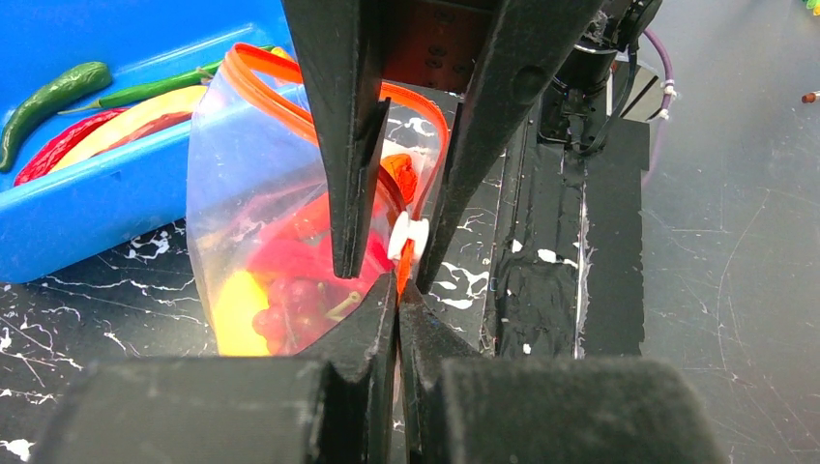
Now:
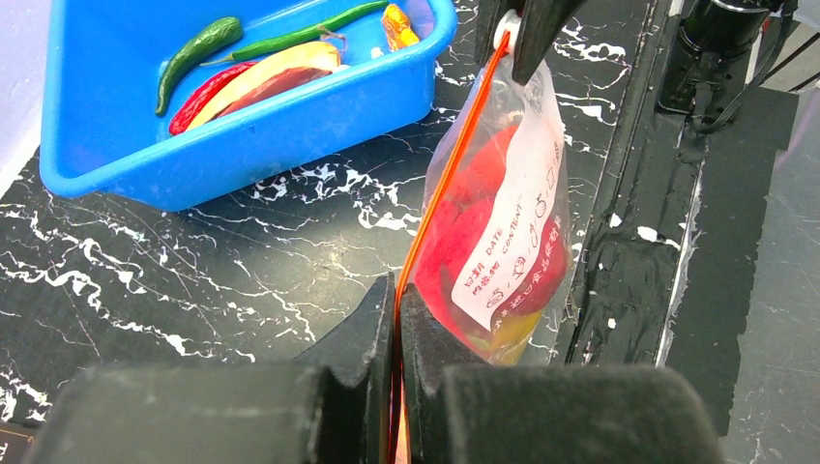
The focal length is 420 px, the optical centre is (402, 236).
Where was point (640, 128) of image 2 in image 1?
[527, 157]
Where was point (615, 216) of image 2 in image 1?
[516, 241]
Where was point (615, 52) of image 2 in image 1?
hidden
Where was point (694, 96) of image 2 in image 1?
[569, 126]
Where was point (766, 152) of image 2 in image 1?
[633, 172]
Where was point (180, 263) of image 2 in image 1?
[29, 345]
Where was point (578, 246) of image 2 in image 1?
[485, 275]
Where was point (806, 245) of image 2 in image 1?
[678, 251]
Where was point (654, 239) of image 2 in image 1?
[553, 260]
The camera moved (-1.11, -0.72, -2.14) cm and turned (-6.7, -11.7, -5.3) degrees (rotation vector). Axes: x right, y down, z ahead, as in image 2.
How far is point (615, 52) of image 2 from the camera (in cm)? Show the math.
Match in image 1: hidden, so can't triangulate
Estimated depth: about 44.1 cm
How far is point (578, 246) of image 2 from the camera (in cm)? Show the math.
Match in image 1: (485, 275)
Lens distortion: small
With the camera's turn undone = (485, 275) rotated by (6.7, 11.7, 5.3) degrees = (576, 239)
Disparity in y = 239 - 246 = -7 px, too small to triangulate
Estimated depth: about 37.7 cm
